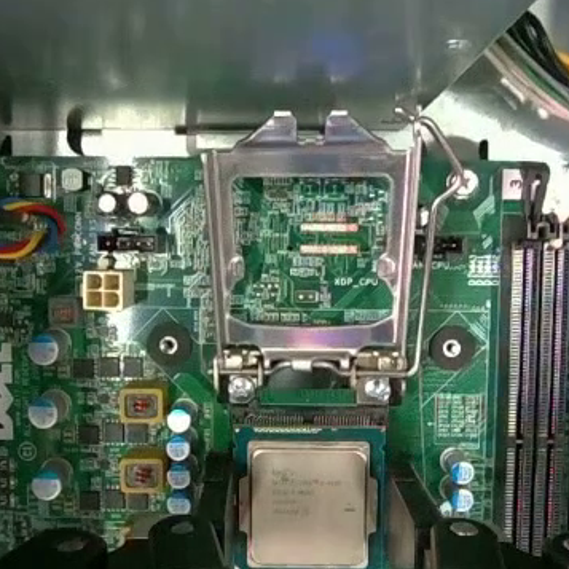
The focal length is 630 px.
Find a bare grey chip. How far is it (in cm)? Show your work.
Location: (310, 491)
Endpoints: (246, 504), (375, 504)
Apparent span = 375 - 246 = 129 px
True span ≈ 3.2 cm
Depth = focal length * true span / apparent span = 630 * 3.2 / 129 = 15.6 cm
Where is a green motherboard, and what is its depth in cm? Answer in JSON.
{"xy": [8, 329], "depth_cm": 16.8}
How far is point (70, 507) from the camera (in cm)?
17.0
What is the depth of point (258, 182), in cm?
16.5
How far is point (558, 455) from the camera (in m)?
0.17
